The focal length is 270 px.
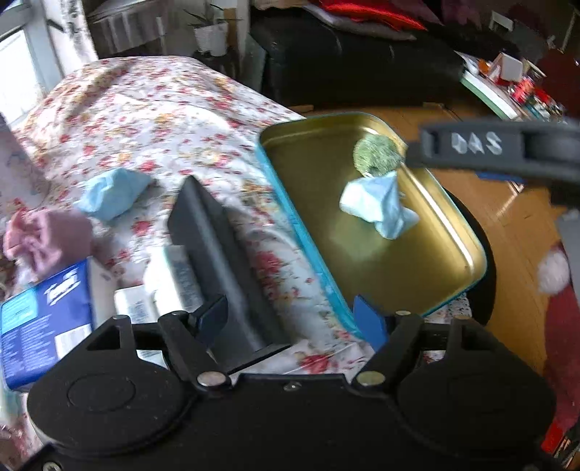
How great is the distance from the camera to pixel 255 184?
0.311 metres

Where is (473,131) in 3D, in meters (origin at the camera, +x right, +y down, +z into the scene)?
(0.067, -0.039, 0.078)

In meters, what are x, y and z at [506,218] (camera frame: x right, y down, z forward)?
(0.834, -0.072, 0.813)

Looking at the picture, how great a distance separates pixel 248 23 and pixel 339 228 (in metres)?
1.093

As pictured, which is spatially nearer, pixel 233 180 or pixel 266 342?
pixel 266 342

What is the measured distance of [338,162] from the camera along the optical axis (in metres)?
0.359

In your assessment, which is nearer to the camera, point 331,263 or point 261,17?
point 331,263

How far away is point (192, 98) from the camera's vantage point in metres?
0.412

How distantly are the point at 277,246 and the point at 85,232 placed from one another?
0.670 feet

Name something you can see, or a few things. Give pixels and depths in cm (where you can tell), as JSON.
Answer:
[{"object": "gold tray", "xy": [450, 232], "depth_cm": 30.7}, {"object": "crumpled blue face mask", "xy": [381, 205], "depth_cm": 26.2}, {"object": "black box", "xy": [217, 250], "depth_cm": 19.1}, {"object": "pink cloth", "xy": [46, 239]}, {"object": "fuzzy green ball", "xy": [377, 156], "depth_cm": 31.0}, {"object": "flowered bedspread", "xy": [152, 120], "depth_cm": 37.4}]

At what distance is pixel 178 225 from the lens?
0.748 ft

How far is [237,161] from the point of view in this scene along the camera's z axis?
12.93 inches

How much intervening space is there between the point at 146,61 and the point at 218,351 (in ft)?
2.516

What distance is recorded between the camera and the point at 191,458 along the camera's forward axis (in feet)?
0.115

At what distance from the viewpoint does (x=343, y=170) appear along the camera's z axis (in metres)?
0.353

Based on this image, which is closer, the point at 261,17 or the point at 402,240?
the point at 402,240

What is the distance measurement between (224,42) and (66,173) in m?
0.839

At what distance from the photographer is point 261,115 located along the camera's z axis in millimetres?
423
